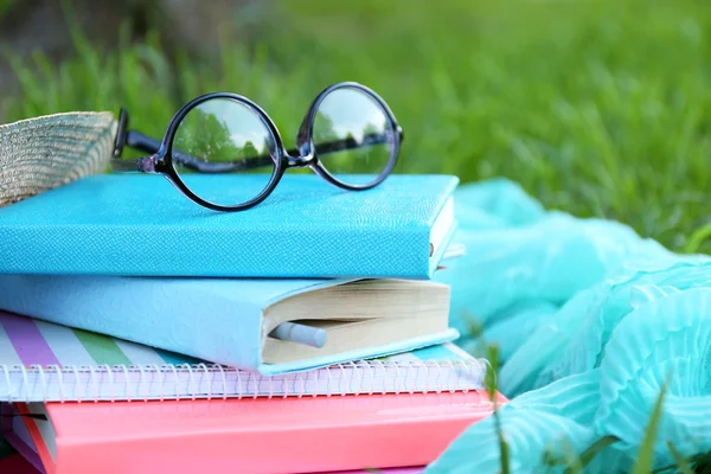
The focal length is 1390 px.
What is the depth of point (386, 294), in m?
0.633
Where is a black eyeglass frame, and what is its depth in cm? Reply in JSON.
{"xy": [280, 158], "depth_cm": 67.3}
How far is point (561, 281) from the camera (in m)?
0.764
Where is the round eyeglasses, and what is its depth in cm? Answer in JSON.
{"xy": [258, 146], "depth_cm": 69.2}
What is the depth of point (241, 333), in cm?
57.7
